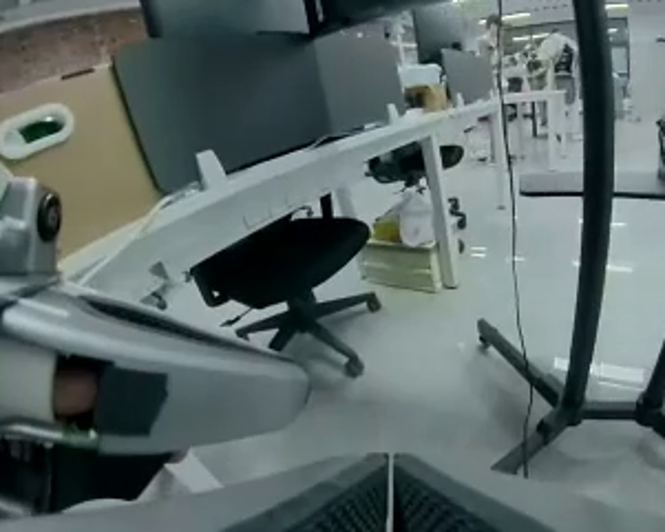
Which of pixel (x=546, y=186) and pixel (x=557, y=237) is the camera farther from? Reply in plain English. Pixel (x=557, y=237) is deeper.
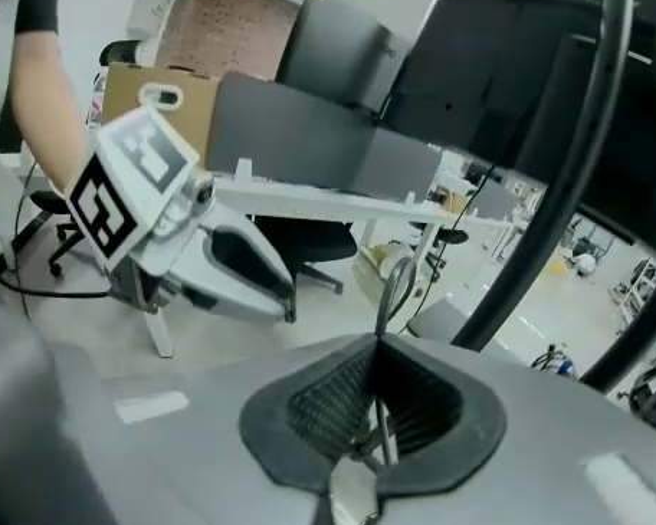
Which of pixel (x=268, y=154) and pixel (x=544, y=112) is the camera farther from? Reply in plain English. Pixel (x=268, y=154) is deeper.
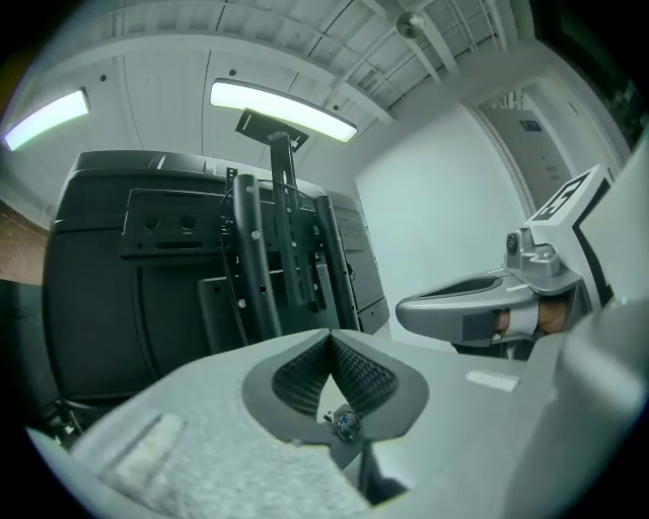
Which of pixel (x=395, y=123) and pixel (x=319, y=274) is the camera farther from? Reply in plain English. Pixel (x=395, y=123) is deeper.
